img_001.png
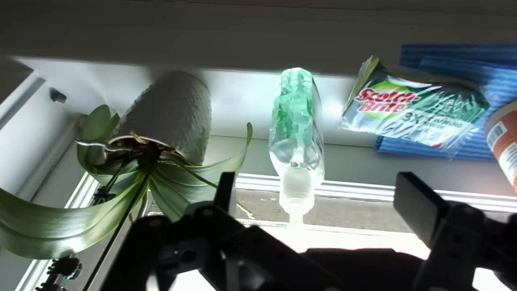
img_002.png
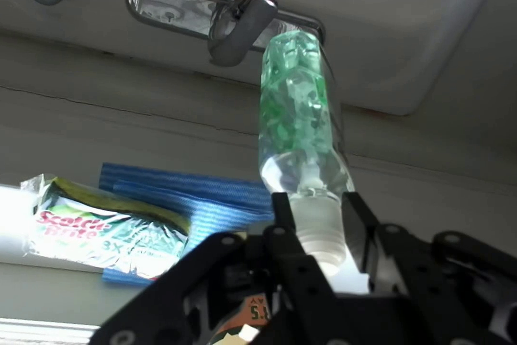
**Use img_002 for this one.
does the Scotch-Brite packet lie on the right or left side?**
left

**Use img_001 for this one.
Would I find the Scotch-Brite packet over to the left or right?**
right

